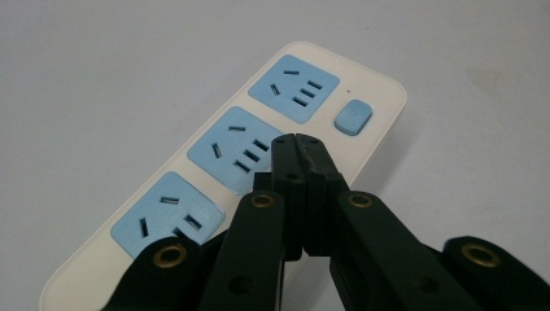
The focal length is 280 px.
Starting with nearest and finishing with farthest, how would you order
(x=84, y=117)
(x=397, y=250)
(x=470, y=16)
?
(x=397, y=250), (x=84, y=117), (x=470, y=16)

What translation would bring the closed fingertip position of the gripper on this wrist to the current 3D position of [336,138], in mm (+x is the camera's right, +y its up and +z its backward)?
(17, 15, -9)

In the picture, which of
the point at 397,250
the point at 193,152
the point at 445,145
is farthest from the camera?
the point at 445,145

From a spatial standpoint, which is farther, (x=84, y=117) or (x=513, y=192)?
(x=84, y=117)

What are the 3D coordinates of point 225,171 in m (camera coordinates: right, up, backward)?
(-0.021, -0.007, -0.117)

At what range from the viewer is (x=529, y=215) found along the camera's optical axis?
0.13 meters

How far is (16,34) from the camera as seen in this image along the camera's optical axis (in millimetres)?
220

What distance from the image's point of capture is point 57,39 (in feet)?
0.70

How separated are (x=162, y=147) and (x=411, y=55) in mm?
166

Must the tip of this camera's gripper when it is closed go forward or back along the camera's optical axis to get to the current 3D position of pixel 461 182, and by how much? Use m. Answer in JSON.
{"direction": "forward", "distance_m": 0.027}

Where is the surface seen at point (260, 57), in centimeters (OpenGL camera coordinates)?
(-1.0, 6.6, -19.0)

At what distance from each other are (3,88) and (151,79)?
10.4 cm

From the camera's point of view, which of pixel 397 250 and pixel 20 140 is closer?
pixel 397 250

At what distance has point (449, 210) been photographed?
134mm

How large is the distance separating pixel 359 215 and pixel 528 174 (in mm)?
128

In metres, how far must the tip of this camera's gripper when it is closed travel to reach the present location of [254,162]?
0.02

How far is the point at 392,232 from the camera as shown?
0.06 metres

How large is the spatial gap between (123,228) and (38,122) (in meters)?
0.12

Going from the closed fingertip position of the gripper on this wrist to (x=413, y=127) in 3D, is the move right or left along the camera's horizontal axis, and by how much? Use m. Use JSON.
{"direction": "right", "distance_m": 0.067}

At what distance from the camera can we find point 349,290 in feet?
0.23

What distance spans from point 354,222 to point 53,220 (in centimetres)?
15.5

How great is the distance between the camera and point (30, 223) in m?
0.14

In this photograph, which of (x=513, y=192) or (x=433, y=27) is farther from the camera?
(x=433, y=27)

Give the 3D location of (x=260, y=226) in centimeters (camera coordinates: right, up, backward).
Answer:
(-0.3, -1.6, -6.4)

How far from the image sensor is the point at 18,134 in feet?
0.57

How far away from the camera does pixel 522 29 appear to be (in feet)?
0.62
